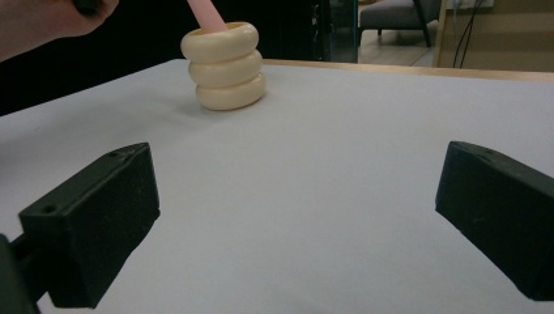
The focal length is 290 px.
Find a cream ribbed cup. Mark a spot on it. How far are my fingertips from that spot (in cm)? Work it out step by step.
Where the fingertips would meet: pixel (298, 173), depth ≈ 11.2 cm
Cream ribbed cup: pixel (224, 56), depth ≈ 35.1 cm
Ahead = object depth - fingertip depth = 35.1 - 11.2 = 23.9 cm
Right of the fingertips ≈ -7.4 cm
Down from the fingertips ≈ -13.0 cm
Straight-line distance = √(ahead² + right² + down²) = √(23.9² + (-7.4)² + (-13.0)²) = 28.2 cm
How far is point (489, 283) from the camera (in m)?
0.14
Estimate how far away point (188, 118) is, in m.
0.39
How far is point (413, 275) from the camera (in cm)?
15.2
